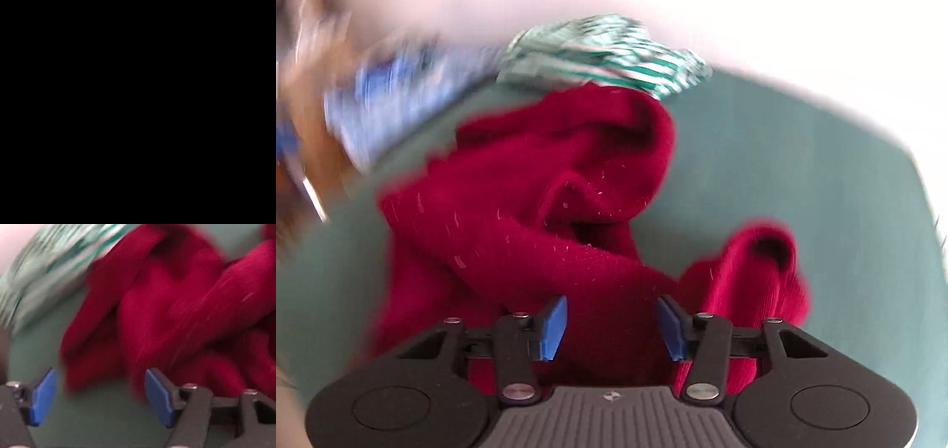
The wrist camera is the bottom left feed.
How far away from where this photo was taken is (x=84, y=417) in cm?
33.4

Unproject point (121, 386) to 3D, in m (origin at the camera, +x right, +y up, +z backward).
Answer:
(-0.019, -0.061, -0.336)

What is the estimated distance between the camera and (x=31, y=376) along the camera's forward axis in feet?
1.39

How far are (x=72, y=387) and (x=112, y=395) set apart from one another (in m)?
0.06

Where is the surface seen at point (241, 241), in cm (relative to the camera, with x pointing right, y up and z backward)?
(15.6, 13.4, -37.3)

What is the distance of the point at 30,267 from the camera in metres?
0.46

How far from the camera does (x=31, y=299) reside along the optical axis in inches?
18.20

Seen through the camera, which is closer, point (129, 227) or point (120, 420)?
point (120, 420)

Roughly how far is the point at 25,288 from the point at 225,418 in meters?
0.44

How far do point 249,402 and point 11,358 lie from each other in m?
0.47

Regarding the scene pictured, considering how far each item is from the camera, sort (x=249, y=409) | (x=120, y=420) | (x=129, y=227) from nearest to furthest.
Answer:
(x=249, y=409)
(x=120, y=420)
(x=129, y=227)

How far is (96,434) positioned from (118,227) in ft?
1.14

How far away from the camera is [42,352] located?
1.464ft

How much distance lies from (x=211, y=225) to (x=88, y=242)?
21.3 centimetres

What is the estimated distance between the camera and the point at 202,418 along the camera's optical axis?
0.275 ft

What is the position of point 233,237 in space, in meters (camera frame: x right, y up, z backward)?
(0.149, 0.146, -0.386)

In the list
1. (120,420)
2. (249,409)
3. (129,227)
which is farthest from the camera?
(129,227)

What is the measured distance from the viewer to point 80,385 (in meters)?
0.35

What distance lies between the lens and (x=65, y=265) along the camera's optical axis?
1.491ft

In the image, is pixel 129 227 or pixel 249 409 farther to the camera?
pixel 129 227

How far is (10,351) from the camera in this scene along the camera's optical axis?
0.49 meters

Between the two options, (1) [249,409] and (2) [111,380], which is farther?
(2) [111,380]

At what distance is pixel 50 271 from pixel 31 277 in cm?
3.7
